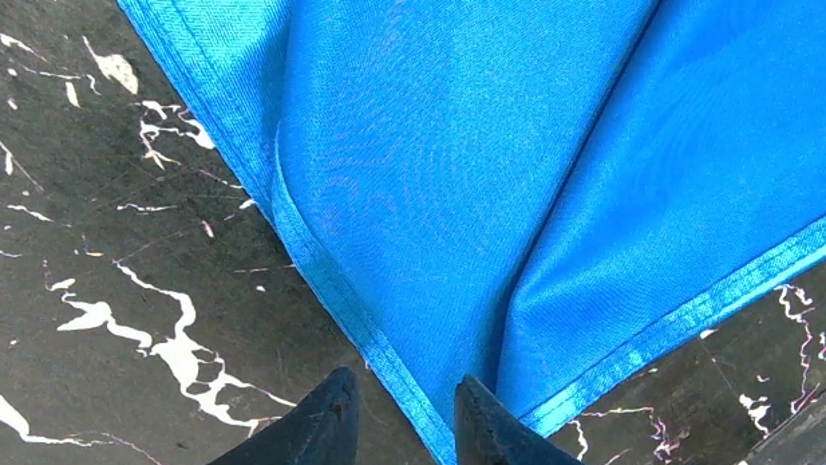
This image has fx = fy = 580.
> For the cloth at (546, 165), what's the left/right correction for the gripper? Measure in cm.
Right: 4.1 centimeters.
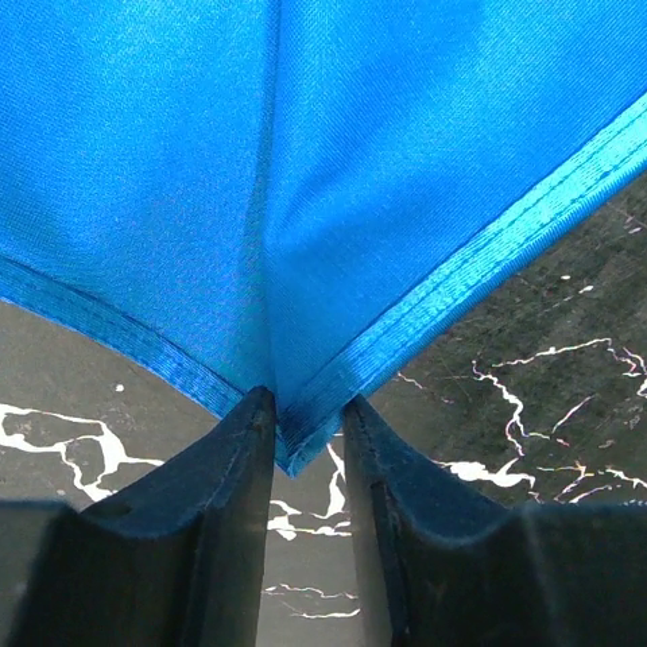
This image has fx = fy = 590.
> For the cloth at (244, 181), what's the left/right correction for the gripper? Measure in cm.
Left: 1.3 centimeters.
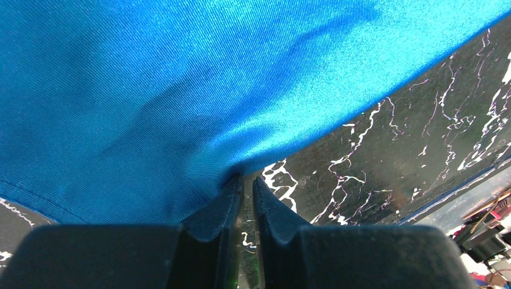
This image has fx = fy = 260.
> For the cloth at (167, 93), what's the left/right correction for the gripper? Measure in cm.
Left: 2.8 centimeters.
